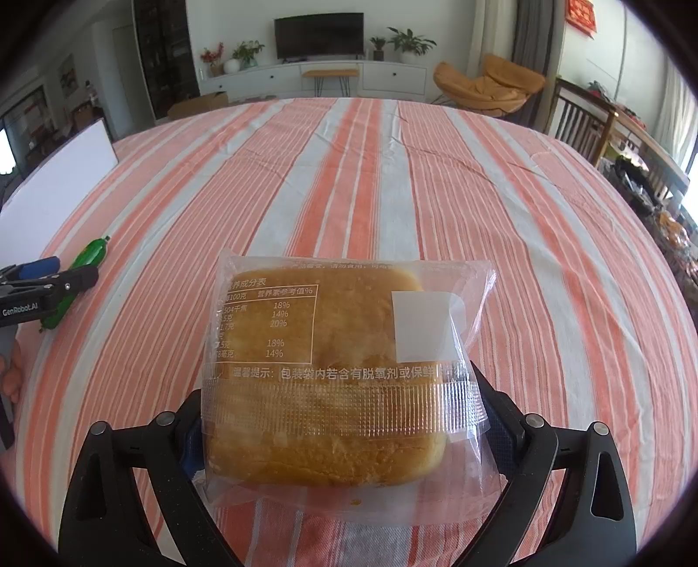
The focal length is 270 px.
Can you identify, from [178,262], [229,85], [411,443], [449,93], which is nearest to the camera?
[411,443]

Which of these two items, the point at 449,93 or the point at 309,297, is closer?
the point at 309,297

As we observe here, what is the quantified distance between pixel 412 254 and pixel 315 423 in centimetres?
11.7

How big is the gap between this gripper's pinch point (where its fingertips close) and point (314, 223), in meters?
0.096

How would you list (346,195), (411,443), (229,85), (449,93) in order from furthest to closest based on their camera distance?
(229,85) > (449,93) > (346,195) > (411,443)

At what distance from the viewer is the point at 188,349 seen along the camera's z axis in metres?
0.122

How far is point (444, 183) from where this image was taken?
0.691ft

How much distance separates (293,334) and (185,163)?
300mm

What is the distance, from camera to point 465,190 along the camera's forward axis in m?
0.205

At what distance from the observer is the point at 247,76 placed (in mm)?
1953

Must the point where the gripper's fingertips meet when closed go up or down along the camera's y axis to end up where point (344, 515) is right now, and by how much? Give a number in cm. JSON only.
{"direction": "down", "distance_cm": 5.3}

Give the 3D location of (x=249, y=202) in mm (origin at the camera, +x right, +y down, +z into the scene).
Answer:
(-76, -68, 197)

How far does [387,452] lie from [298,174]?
22.0 cm

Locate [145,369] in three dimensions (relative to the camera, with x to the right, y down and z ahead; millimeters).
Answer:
(-109, 45, 112)

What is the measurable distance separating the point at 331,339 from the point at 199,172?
0.851 ft

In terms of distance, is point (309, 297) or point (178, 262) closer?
point (309, 297)

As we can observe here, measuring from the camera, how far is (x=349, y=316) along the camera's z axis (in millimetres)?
88

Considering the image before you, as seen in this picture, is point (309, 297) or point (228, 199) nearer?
point (309, 297)

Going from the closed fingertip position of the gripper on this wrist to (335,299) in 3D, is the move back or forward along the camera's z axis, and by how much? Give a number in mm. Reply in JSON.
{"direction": "back", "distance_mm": 38}

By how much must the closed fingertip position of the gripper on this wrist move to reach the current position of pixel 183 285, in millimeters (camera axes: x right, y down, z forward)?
(-103, -38, 18)

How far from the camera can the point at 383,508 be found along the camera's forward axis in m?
0.078

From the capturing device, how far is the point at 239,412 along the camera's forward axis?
73mm

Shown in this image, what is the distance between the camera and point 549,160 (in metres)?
0.279

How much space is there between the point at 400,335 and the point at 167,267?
16.1cm

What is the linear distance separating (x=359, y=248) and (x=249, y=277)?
80 millimetres

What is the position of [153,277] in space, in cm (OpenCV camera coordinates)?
(-13.3, -0.7, 15.3)

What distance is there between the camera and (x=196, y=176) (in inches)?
9.24
